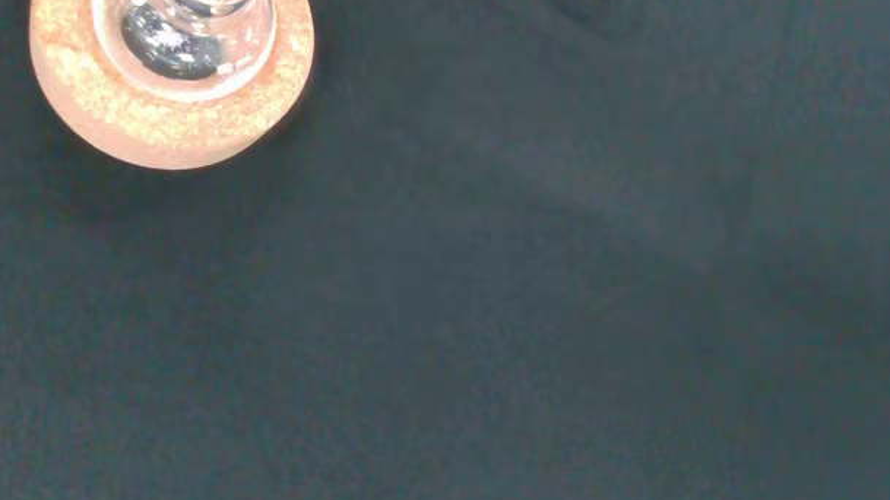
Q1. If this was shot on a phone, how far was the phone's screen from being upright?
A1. About 64°

